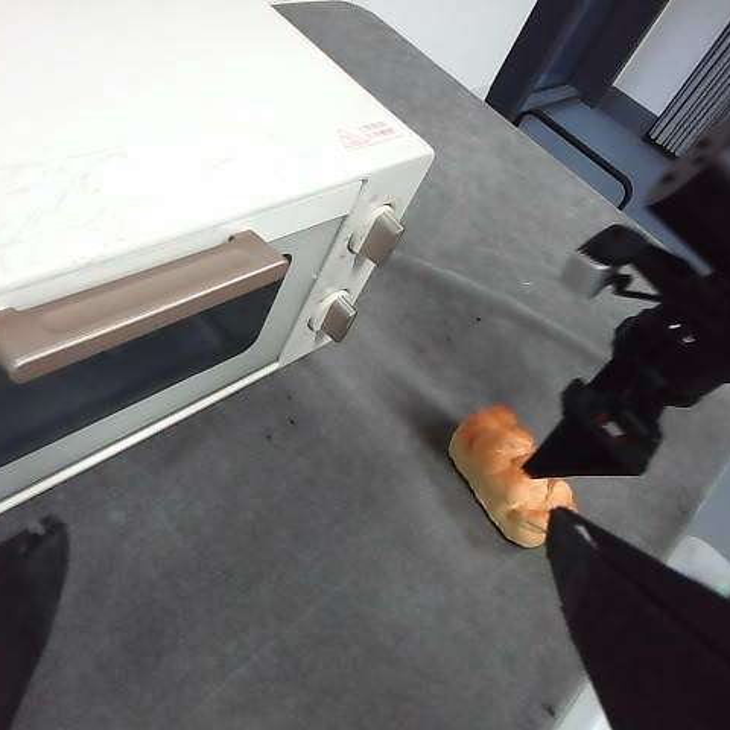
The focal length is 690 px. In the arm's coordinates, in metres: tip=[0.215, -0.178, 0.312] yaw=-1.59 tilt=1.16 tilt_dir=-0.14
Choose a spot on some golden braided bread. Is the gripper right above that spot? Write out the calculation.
Golden braided bread: at (507, 475)
Going straight down, the gripper lands: below the image
Error right in the image: about 0.215 m
Error up in the image: about 0.228 m
Image right, in the arm's axes = (cos(yaw), sin(yaw)) = (cos(-1.59), sin(-1.59)) = (-0.019, -1.000)
Image up, in the arm's axes = (-sin(yaw), cos(yaw)) = (1.000, -0.019)
Move = error right * image right + error up * image up = 0.215 * (-0.019, -1.000) + 0.228 * (1.000, -0.019) = (0.224, -0.219) m
New position = tip + move = (0.215, -0.178) + (0.224, -0.219) = (0.439, -0.397) m
Length of the move = sqrt(0.224^2 + (-0.219)^2) = 0.313 m
Lined up (within 0.02 m)? 0.313 >= 0.02, so no
